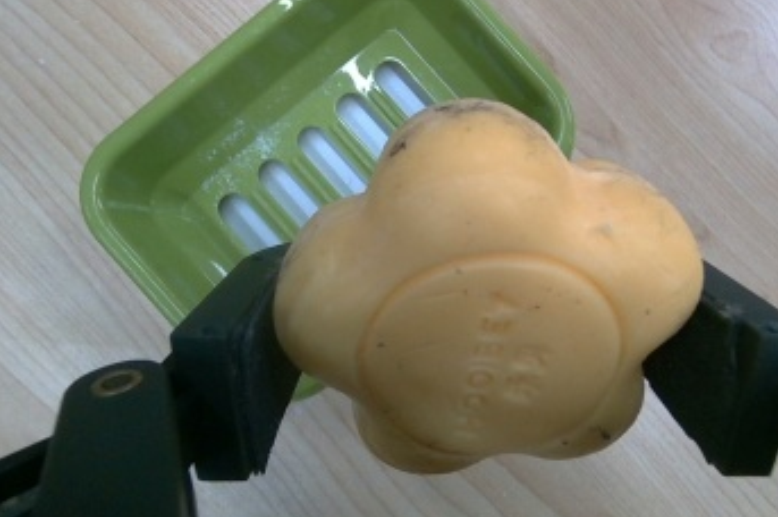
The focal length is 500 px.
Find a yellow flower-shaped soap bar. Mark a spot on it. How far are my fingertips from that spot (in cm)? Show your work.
Where the fingertips would meet: pixel (478, 289), depth: about 11.2 cm
Yellow flower-shaped soap bar: pixel (488, 284), depth: about 6.3 cm
Forward = object depth - fingertip depth = 6.3 - 11.2 = -4.9 cm
Right of the fingertips: about -0.3 cm
Down from the fingertips: about -0.3 cm
Straight-line distance = sqrt(forward^2 + right^2 + down^2) = sqrt((-4.9)^2 + (-0.3)^2 + (-0.3)^2) = 4.9 cm
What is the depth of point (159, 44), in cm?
18.0
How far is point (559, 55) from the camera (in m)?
0.186
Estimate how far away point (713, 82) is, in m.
0.189
